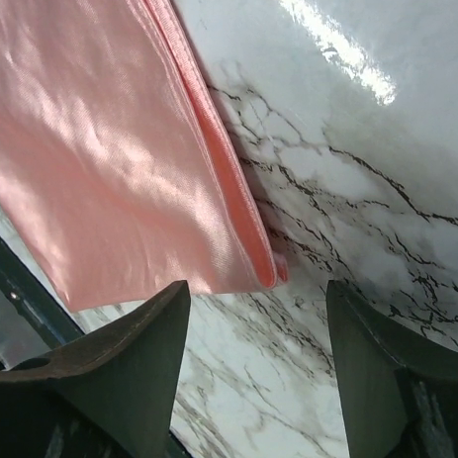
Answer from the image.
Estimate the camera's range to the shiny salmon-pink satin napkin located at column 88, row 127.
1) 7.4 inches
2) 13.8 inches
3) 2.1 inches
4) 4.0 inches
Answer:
1
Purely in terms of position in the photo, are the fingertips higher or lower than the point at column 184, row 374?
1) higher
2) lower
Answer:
1
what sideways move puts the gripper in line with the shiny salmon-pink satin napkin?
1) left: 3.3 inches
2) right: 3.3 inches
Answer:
1
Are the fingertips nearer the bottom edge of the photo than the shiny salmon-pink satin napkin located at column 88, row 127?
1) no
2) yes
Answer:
2
